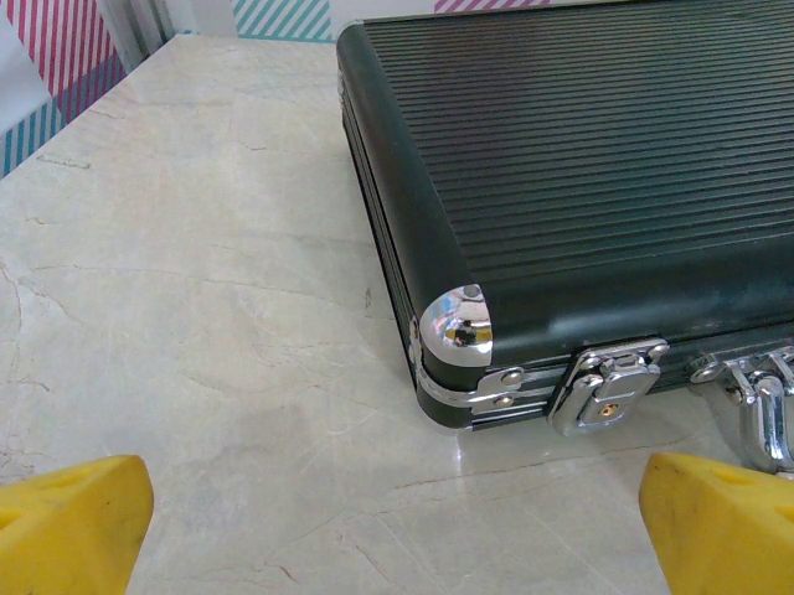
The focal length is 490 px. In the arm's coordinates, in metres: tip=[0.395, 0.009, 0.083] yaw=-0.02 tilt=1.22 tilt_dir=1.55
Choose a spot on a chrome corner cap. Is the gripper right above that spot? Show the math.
Chrome corner cap: at (455, 334)
Going straight down, the gripper lands at: (390, 575)
Gap right in the picture ≈ 0.016 m
Gap up in the picture ≈ 0.039 m
Picture right, in the arm's axes = (cos(yaw), sin(yaw)) = (cos(-0.02), sin(-0.02)) = (1.000, -0.020)
Picture up, in the arm's axes = (-sin(yaw), cos(yaw)) = (0.020, 1.000)
Move = gap right · picture right + gap up · picture up = 0.016 · (1.000, -0.020) + 0.039 · (0.020, 1.000) = (0.017, 0.039) m
Goal = tip + move = (0.395, 0.009) + (0.017, 0.039) = (0.412, 0.048) m
Length of the move = √(0.017² + 0.039²) = 0.043 m
Lined up (within 0.02 m)? 0.043 ≥ 0.02, so no
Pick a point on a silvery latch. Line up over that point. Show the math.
Silvery latch: at (599, 391)
Going straight down, the gripper lands at: (390, 575)
Gap right in the picture ≈ 0.058 m
Gap up in the picture ≈ 0.036 m
Picture right, in the arm's axes = (cos(yaw), sin(yaw)) = (cos(-0.02), sin(-0.02)) = (1.000, -0.020)
Picture up, in the arm's axes = (-sin(yaw), cos(yaw)) = (0.020, 1.000)
Move = gap right · picture right + gap up · picture up = 0.058 · (1.000, -0.020) + 0.036 · (0.020, 1.000) = (0.059, 0.035) m
Goal = tip + move = (0.395, 0.009) + (0.059, 0.035) = (0.454, 0.044) m
Length of the move = √(0.059² + 0.035²) = 0.069 m
Lined up already (within 0.02 m)? 0.069 ≥ 0.02, so no
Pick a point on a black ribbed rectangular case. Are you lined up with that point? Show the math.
Black ribbed rectangular case: at (583, 164)
Going straight down, the gripper lands at: (390, 575)
Gap right in the picture ≈ 0.064 m
Gap up in the picture ≈ 0.103 m
Picture right, in the arm's axes = (cos(yaw), sin(yaw)) = (cos(-0.02), sin(-0.02)) = (1.000, -0.020)
Picture up, in the arm's axes = (-sin(yaw), cos(yaw)) = (0.020, 1.000)
Move = gap right · picture right + gap up · picture up = 0.064 · (1.000, -0.020) + 0.103 · (0.020, 1.000) = (0.066, 0.102) m
Goal = tip + move = (0.395, 0.009) + (0.066, 0.102) = (0.461, 0.111) m
Length of the move = √(0.066² + 0.102²) = 0.121 m
Lined up (within 0.02 m)? 0.121 ≥ 0.02, so no
